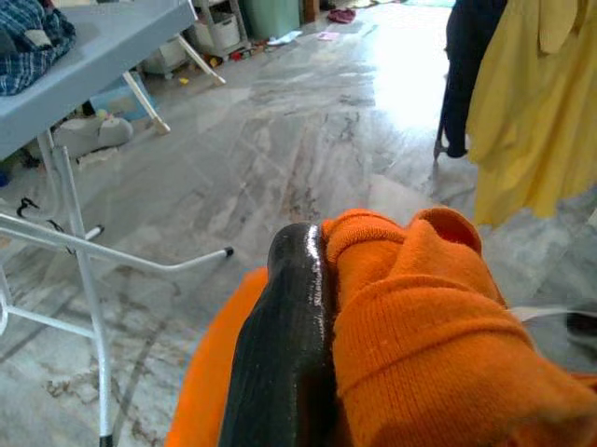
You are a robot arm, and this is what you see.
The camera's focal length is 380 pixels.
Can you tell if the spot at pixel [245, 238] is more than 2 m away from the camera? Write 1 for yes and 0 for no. 0
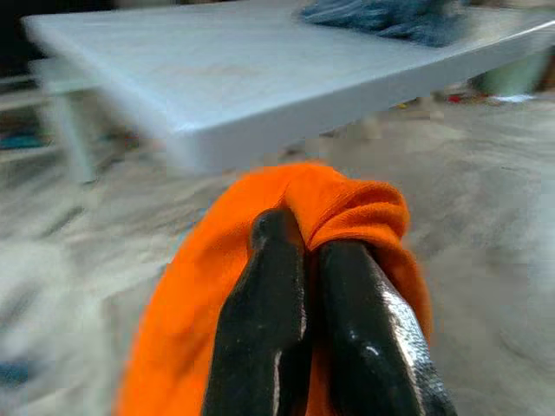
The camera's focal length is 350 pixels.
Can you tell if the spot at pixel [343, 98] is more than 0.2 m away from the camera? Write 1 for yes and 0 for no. 1
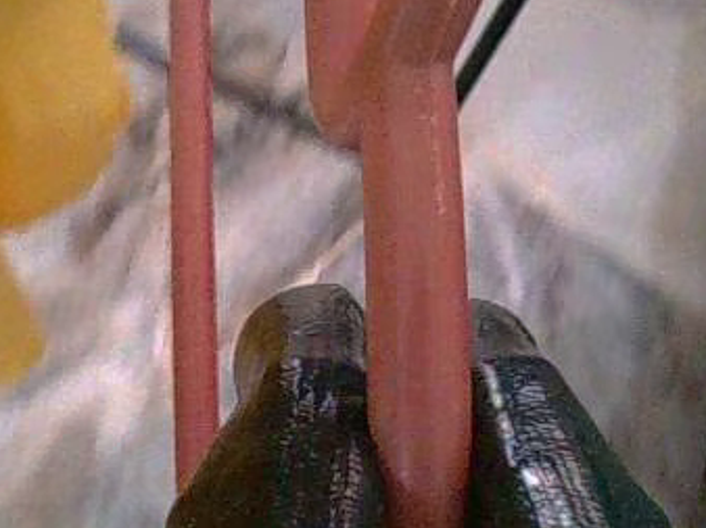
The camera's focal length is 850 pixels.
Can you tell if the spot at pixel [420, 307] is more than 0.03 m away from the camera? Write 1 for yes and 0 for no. 1
